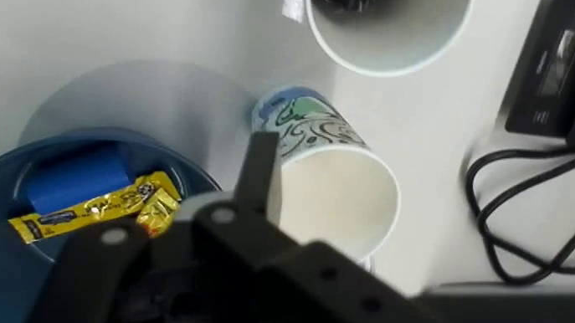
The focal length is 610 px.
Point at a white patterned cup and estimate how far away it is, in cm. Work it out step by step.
Location: (338, 181)
Edge pixels: (253, 108), (378, 246)
Size in the image = √((378 − 253)² + (246 − 108)²) = 186 px
Actual size ≈ 12.4 cm
Distance = focal length × actual size / size in the image = 610 × 12.4 / 186 = 40.7 cm
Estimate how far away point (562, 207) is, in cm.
55.3
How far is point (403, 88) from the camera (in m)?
0.457
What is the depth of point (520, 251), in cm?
55.4
